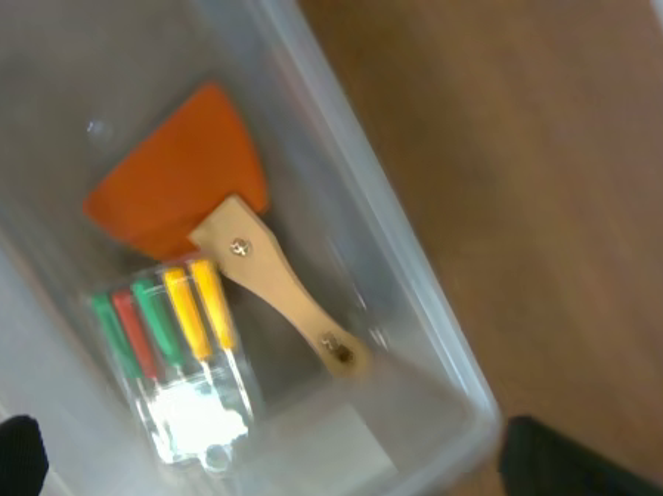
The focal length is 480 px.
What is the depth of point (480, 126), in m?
0.288
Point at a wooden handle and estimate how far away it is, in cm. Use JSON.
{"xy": [234, 236], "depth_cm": 25.6}
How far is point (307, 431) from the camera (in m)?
0.276
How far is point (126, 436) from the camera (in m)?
0.288
